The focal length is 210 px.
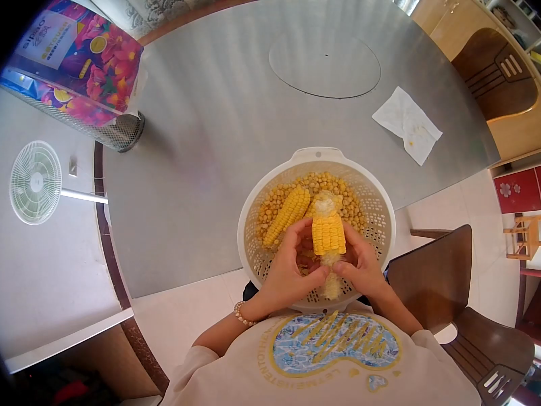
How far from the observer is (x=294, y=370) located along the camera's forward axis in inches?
6.23

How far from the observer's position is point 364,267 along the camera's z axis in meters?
0.25

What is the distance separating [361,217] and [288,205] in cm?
14.7

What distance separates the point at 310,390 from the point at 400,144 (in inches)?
18.34

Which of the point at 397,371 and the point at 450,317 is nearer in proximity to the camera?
the point at 397,371

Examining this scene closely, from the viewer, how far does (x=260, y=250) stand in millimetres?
372

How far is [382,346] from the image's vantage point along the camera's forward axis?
0.568 feet

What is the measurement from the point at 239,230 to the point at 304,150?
14.5 centimetres

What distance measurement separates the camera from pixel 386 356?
15.8 centimetres

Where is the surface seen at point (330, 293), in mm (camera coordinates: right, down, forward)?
(81, 125, 262)

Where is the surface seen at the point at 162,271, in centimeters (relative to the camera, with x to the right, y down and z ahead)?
(-24.3, 14.4, 39.8)

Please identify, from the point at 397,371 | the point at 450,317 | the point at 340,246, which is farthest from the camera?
the point at 450,317

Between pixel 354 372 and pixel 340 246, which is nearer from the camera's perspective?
pixel 354 372

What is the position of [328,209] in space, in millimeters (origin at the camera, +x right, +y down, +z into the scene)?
(75, 8, 260)

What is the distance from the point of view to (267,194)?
361 millimetres

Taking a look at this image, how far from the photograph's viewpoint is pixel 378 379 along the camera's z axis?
12.5cm

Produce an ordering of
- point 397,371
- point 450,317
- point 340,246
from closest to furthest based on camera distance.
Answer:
point 397,371 → point 340,246 → point 450,317

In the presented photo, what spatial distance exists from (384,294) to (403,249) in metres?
0.93

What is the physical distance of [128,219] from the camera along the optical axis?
16.67 inches

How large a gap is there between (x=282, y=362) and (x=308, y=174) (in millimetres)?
295

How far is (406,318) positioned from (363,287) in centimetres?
13.3

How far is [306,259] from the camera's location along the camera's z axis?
311mm
